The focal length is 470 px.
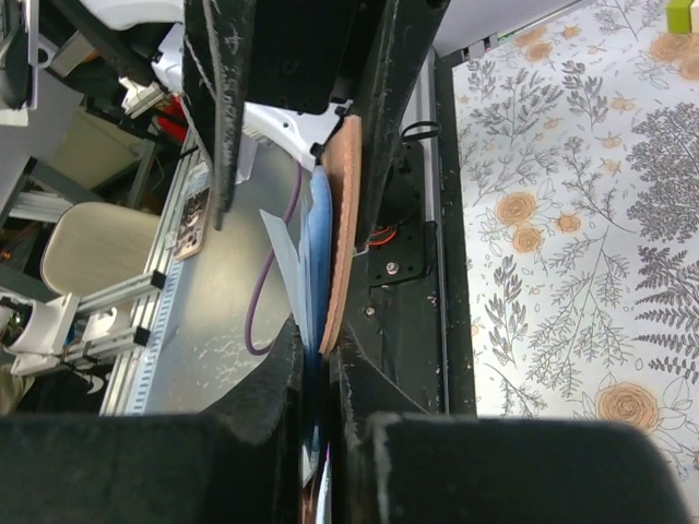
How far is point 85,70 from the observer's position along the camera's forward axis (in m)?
1.333

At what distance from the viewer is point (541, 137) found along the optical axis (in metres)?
0.518

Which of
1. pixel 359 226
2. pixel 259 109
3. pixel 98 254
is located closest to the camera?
pixel 359 226

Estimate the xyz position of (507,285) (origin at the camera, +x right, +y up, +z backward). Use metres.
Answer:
(0.150, -0.023, -0.460)

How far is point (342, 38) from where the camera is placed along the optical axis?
18.0 cm

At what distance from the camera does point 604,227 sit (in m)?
0.434

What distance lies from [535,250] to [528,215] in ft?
0.135

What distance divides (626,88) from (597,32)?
0.326ft

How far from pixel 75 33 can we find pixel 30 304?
0.512 metres

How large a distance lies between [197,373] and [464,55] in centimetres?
59.0

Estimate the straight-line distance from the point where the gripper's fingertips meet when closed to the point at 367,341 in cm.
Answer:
37.0

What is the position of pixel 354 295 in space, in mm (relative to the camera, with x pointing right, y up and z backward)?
(5, -39, -553)

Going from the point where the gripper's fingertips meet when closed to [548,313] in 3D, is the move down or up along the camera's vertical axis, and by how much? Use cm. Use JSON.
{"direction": "down", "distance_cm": 2.6}

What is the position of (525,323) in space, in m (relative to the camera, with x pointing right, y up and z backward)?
(0.158, -0.056, -0.433)

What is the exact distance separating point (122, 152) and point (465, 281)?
3171mm

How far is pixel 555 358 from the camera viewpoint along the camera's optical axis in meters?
0.405

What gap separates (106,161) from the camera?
305.5 centimetres

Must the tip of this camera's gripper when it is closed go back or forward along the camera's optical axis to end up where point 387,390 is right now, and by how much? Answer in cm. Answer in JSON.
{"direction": "back", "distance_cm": 6.1}

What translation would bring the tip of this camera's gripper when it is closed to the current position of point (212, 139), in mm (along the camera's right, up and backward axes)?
(-40, 65, -21)

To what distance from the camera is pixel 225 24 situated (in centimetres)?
13.3

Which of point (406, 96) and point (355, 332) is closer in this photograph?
point (406, 96)

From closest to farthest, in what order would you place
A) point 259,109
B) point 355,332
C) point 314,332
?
point 314,332 < point 259,109 < point 355,332

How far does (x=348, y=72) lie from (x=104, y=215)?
4.640 feet

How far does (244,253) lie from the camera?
721 mm

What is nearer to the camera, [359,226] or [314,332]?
[314,332]

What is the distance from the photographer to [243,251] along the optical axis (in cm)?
72.6

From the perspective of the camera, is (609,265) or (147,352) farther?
(147,352)
